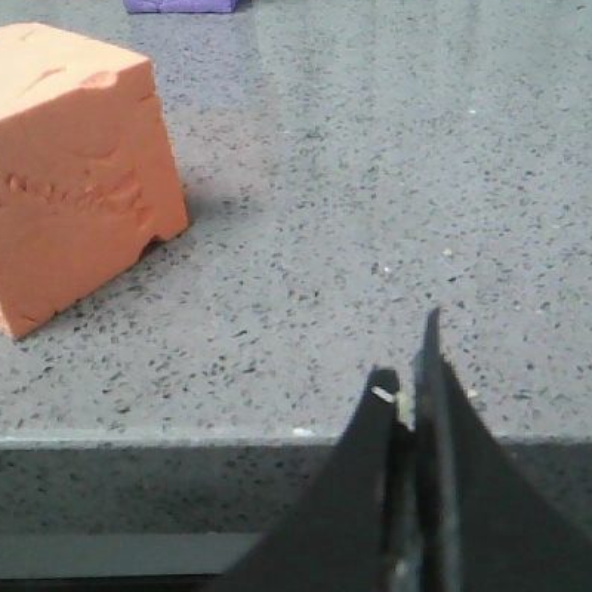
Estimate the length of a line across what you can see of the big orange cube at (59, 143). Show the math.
Actual span ≈ 8.4 cm
Edge pixels: (59, 30), (59, 311)
Span in pixels = 311 − 30 = 281 px
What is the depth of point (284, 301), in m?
0.21
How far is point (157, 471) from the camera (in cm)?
17.3
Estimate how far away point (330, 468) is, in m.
0.08
